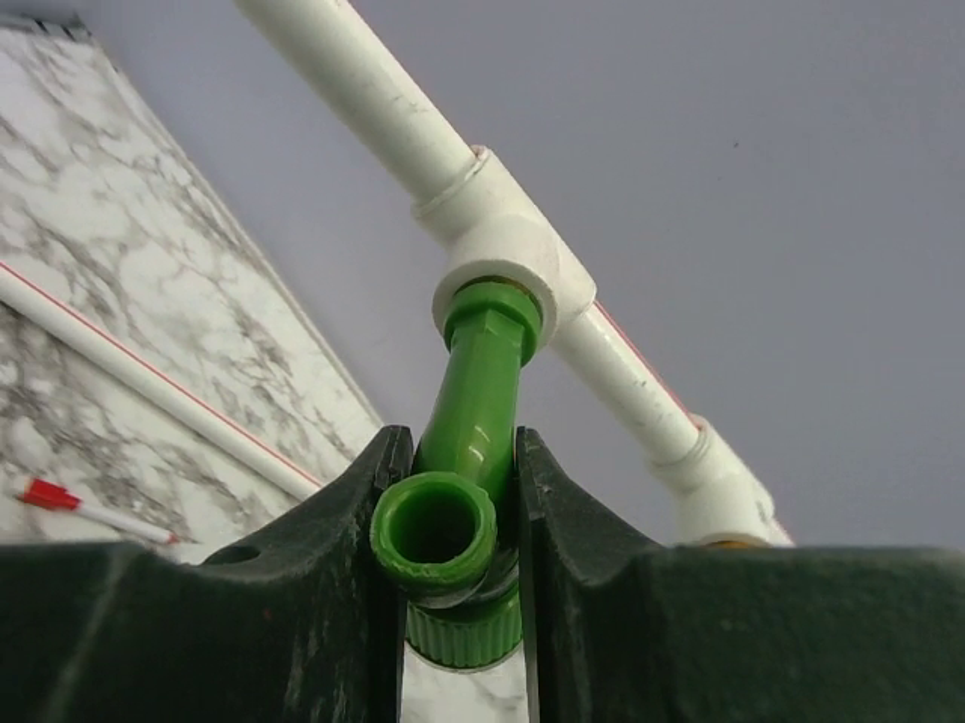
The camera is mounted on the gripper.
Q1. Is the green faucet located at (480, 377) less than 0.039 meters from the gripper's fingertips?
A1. yes

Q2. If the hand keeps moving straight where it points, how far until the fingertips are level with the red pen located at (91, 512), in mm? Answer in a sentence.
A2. In the gripper's forward direction, the gap from the tips to the red pen located at (91, 512) measures 106 millimeters.

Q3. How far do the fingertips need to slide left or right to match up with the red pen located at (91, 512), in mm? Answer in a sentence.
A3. Seen from the wrist camera, the red pen located at (91, 512) is offset from the fingertips by 271 millimeters left.

